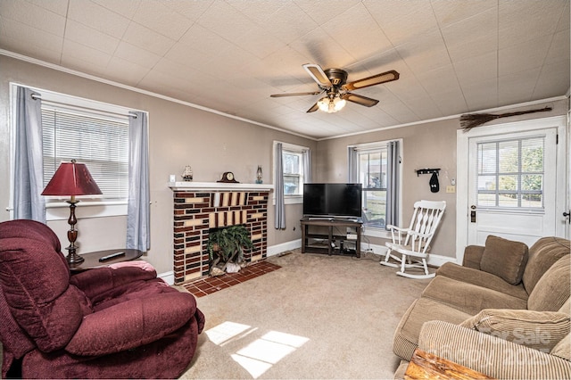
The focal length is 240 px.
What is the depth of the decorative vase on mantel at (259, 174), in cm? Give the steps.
Edge pixels: (259, 165), (259, 183)
Actual size across the view: about 33.4 cm
Apparent size = 183 - 165 = 18 px
Depth = focal length * actual size / apparent size = 240 * 33.4 / 18 = 445.3 cm
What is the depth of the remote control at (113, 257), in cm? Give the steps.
Edge pixels: (98, 260), (125, 252)
Actual size across the view: about 26.1 cm
Apparent size = sqrt((125 - 98)^2 + (260 - 252)^2) = 28 px
Depth = focal length * actual size / apparent size = 240 * 26.1 / 28 = 223.7 cm
